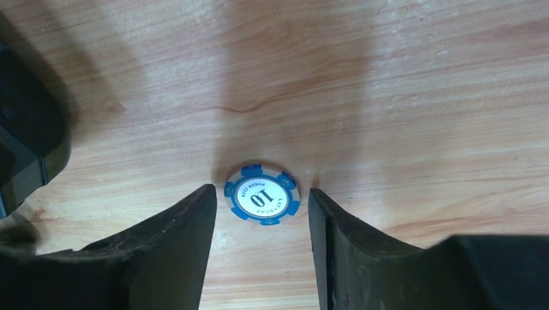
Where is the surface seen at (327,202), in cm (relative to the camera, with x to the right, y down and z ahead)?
(2.1, 1.9, 11.6)

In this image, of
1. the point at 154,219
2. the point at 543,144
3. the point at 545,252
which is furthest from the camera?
the point at 543,144

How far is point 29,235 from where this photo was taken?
197 millimetres

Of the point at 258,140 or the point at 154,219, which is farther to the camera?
the point at 258,140

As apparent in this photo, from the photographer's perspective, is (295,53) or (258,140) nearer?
(295,53)

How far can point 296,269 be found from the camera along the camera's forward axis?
0.616 ft

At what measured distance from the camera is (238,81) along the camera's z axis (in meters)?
0.120

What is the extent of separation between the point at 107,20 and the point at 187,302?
0.111 metres

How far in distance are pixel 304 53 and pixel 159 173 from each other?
0.316 ft

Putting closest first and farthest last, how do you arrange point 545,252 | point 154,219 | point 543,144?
point 545,252 < point 154,219 < point 543,144

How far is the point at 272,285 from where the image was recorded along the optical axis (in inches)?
7.92

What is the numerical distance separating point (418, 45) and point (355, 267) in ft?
0.276

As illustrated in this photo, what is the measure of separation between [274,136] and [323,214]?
0.044 meters

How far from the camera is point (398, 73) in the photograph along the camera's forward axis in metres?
0.112

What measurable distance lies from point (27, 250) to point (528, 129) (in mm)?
286

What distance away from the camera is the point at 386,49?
4.23 inches

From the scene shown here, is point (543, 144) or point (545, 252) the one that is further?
point (543, 144)

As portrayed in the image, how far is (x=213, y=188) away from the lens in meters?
0.145

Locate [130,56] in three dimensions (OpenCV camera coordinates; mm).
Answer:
(-59, -40, 119)

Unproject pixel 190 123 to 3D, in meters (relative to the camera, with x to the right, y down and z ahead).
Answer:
(-0.039, -0.014, 0.134)

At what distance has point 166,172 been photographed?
15.2 cm

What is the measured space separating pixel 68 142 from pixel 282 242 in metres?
0.121

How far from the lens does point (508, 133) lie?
0.121 m
